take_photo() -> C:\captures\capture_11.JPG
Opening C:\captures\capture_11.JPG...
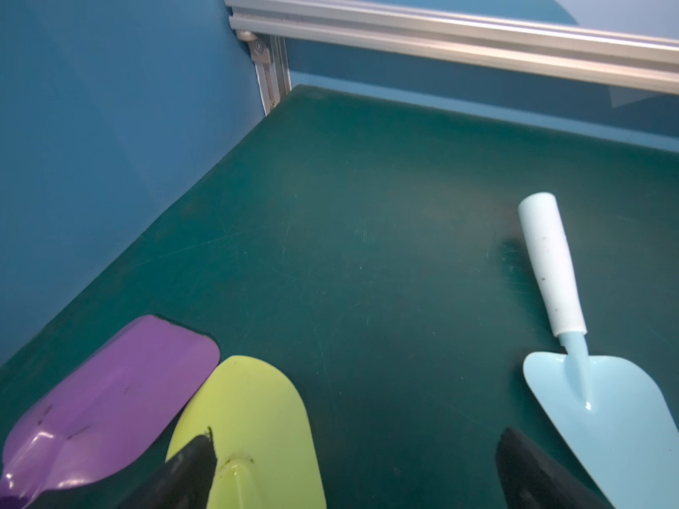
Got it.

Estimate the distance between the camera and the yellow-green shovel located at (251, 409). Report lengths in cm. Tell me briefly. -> About 14.8 cm from the camera.
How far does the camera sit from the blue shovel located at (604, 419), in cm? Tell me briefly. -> Roughly 13.7 cm from the viewpoint.
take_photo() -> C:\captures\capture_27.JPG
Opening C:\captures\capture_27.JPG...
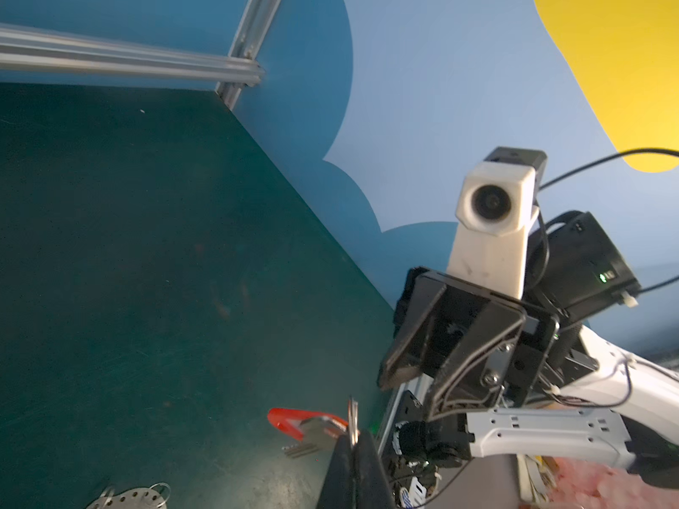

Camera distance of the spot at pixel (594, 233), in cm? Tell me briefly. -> Depth: 20.0 cm.
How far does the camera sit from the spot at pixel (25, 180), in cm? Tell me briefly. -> 36.5 cm or so.
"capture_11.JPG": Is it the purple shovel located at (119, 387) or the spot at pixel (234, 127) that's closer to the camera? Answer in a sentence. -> The purple shovel located at (119, 387) is nearer the lens.
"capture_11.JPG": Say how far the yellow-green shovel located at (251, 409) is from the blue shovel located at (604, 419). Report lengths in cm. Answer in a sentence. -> I'd say 18.8 cm.
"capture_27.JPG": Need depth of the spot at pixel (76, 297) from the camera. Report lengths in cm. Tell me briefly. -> Close to 33.2 cm.
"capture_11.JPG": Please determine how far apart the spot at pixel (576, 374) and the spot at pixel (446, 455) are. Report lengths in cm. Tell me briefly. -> Roughly 8.6 cm.
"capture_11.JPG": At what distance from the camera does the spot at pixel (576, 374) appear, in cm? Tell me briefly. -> Somewhere near 14.9 cm.
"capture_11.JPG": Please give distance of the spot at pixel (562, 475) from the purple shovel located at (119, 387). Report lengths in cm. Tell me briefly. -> Best guess: 19.9 cm.
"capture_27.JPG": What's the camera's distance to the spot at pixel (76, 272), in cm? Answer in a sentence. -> It's 34.5 cm away.
